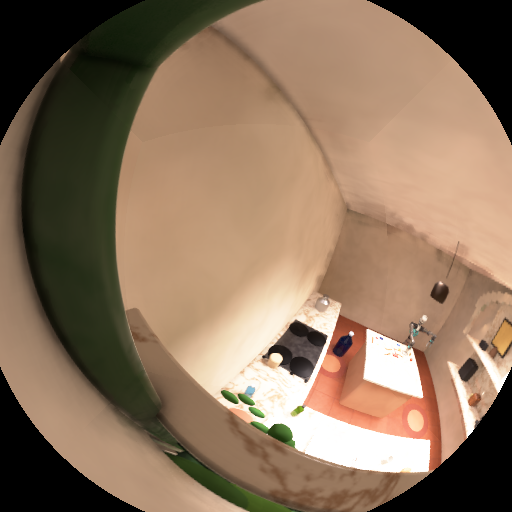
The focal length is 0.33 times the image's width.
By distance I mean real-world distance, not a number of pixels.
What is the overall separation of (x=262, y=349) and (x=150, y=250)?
1.77m

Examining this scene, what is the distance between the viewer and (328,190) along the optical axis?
1483 mm

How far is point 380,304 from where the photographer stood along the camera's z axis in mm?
3679

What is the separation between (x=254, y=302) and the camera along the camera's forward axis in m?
0.96

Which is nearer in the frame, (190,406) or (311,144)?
(190,406)

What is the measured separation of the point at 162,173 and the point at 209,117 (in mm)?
187

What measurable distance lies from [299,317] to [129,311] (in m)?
2.60

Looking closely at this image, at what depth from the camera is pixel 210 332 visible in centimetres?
68.2

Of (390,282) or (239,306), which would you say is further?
(390,282)

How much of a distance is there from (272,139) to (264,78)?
0.25 metres

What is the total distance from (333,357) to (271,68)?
3972 millimetres

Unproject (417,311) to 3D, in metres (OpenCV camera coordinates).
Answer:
(4.568, 1.570, 2.995)

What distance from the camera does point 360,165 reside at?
935 mm

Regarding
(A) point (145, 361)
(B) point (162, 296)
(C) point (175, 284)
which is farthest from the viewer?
(C) point (175, 284)

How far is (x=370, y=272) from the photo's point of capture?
379.1 cm

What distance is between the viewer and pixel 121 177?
0.722 ft

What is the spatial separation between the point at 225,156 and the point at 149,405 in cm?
51.8

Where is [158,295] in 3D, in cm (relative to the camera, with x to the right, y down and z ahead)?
(-26.5, 10.7, 39.6)

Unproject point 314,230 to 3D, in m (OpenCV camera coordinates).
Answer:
(0.554, -0.241, 1.515)

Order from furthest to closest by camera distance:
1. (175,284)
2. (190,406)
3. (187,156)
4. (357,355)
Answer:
(357,355) > (175,284) > (187,156) > (190,406)

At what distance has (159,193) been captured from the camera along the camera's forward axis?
30.5 centimetres

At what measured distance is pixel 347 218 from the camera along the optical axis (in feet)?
13.00

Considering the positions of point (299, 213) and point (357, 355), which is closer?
point (299, 213)
